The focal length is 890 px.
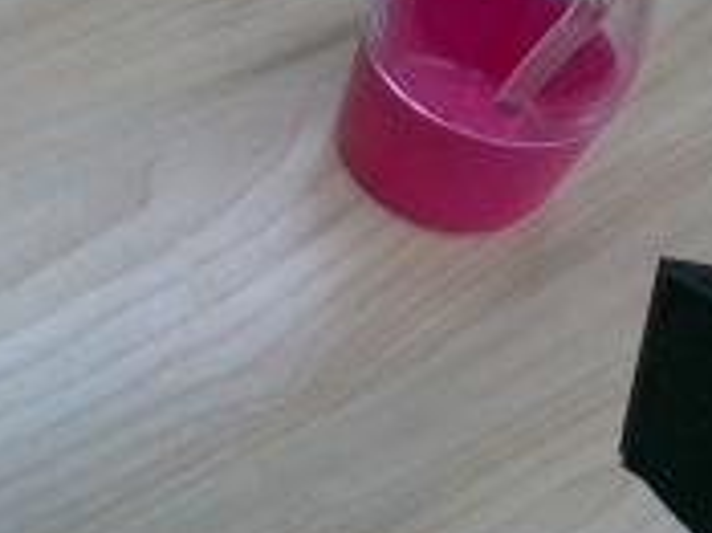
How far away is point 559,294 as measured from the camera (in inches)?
9.62

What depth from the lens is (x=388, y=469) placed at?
20.5 cm

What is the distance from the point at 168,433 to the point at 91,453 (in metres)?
0.02

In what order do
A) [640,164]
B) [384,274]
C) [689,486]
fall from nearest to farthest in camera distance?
[689,486] → [384,274] → [640,164]

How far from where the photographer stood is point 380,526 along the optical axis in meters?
0.20

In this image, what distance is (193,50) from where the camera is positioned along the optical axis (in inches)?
10.40

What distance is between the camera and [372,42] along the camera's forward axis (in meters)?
0.22

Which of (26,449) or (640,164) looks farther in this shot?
(640,164)

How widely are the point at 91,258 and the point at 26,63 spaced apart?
2.82 inches

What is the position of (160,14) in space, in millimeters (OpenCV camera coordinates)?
(-61, -78, 270)

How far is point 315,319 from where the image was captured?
0.22m

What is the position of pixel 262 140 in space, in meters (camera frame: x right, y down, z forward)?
(-0.027, -0.036, 0.251)

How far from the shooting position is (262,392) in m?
0.21

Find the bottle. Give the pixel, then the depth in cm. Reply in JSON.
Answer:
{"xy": [498, 95], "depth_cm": 21.0}

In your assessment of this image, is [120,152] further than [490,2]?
Yes

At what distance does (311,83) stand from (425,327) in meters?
0.09

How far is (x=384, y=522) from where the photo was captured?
0.20m

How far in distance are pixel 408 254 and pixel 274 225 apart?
0.118ft
